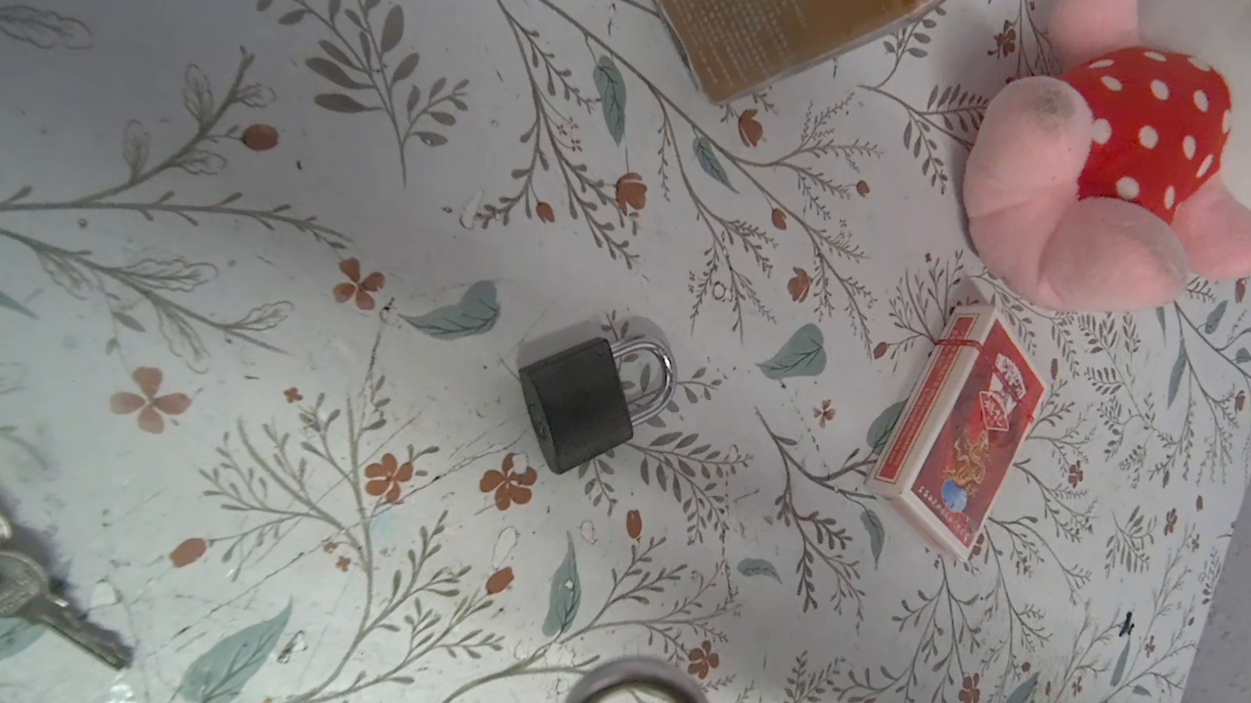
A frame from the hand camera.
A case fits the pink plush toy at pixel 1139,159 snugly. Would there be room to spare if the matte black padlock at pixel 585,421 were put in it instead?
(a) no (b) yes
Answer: (b)
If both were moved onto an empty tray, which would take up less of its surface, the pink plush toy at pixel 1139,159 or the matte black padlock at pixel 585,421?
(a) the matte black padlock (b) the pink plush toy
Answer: (a)
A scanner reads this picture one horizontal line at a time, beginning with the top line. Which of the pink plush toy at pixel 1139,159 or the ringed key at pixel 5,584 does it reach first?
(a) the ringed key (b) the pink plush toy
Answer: (b)
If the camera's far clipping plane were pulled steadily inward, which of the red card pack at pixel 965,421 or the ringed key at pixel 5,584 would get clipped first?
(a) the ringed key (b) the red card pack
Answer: (b)
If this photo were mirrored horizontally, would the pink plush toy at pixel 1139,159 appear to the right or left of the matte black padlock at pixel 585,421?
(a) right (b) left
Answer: (b)
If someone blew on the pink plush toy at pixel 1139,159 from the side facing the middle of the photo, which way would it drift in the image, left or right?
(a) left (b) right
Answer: (b)
